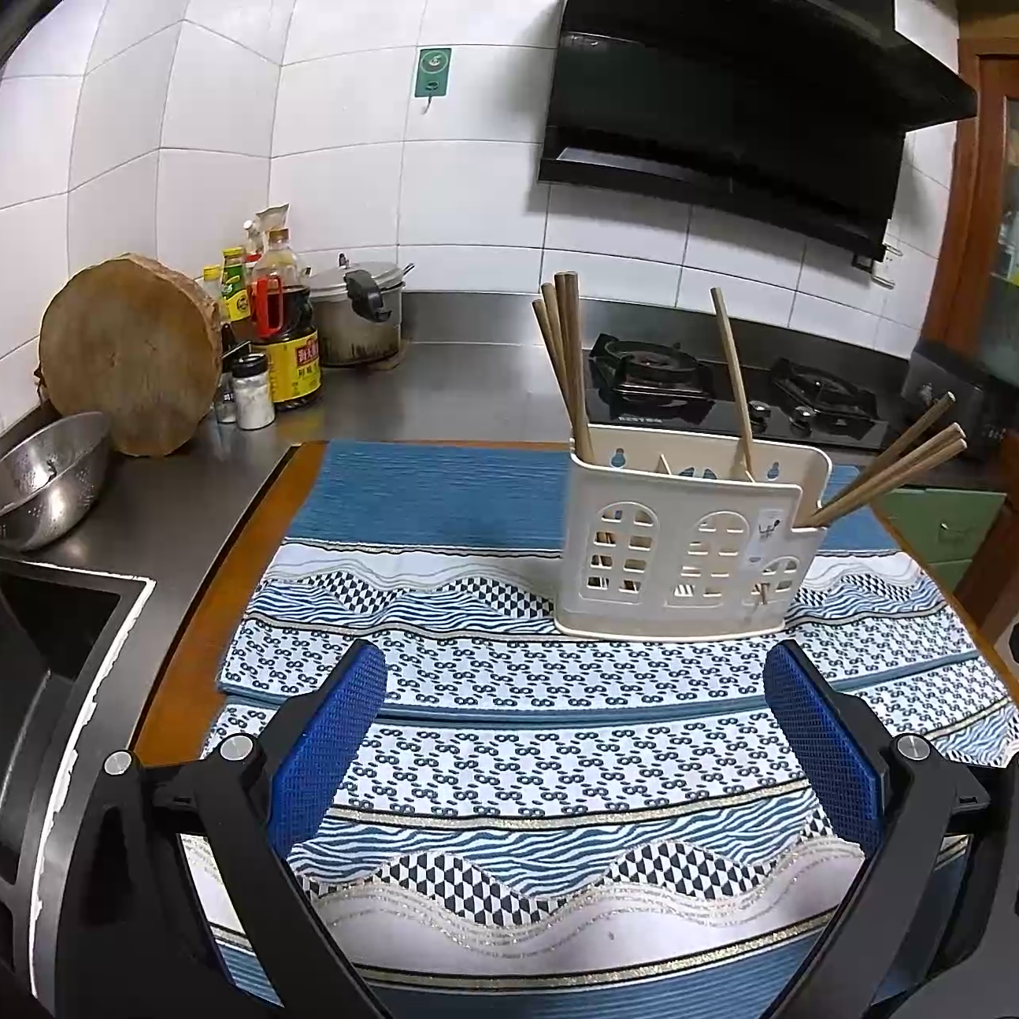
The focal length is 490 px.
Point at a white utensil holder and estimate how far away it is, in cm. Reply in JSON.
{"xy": [676, 549], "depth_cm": 30.7}
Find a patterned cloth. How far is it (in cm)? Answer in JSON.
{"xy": [553, 815], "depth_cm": 23.8}
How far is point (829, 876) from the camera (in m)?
0.20
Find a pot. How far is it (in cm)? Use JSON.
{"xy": [357, 303], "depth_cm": 71.2}
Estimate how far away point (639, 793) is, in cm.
25.3
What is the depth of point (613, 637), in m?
0.35
